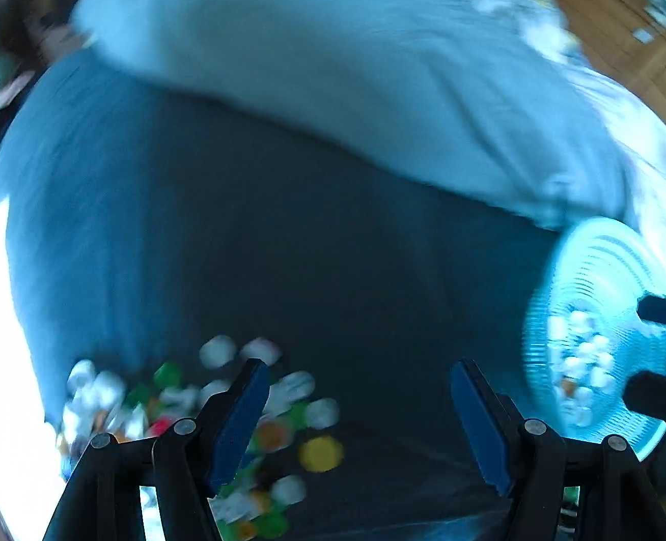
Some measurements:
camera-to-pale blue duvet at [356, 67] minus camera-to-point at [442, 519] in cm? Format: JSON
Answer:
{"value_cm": 18.3}
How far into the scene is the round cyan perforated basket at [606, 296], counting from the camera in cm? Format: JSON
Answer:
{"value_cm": 37.8}
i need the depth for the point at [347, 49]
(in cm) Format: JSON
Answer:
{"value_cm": 44.5}
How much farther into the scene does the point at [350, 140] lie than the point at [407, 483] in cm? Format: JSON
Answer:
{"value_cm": 17.0}
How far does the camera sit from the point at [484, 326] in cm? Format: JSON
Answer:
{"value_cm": 36.3}
